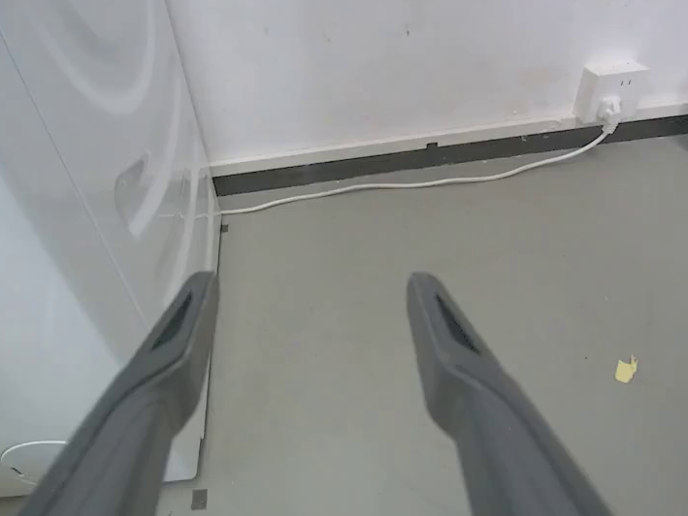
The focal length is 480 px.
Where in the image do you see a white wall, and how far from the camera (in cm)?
[456, 10], 72.4 cm

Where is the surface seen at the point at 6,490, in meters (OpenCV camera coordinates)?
(-0.346, 0.239, 0.447)

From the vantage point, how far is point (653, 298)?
2.196 feet

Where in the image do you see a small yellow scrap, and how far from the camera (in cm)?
(625, 369), 59.4 cm

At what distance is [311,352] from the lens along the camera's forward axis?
627 mm

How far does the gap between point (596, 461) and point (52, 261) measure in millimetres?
543

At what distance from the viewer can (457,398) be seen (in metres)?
0.09

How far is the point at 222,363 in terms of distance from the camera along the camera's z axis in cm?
61.9

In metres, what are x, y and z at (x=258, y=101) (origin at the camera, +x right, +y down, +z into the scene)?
(-0.143, -0.258, 0.775)

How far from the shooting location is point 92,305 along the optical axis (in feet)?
0.96

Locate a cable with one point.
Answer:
(417,182)

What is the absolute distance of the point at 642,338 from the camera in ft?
2.05

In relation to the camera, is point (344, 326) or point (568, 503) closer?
point (568, 503)

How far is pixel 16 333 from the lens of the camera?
29.2cm

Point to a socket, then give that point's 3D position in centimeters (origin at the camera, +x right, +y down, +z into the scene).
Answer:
(609, 88), at (44.1, -28.3, 83.1)

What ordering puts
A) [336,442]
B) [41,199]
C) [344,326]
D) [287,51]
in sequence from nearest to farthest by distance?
1. [41,199]
2. [336,442]
3. [344,326]
4. [287,51]

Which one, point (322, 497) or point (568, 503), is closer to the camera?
point (568, 503)

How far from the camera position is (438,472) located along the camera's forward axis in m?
0.51

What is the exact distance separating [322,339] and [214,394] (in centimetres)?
15.6

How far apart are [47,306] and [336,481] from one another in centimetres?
35.4

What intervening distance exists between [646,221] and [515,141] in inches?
9.65
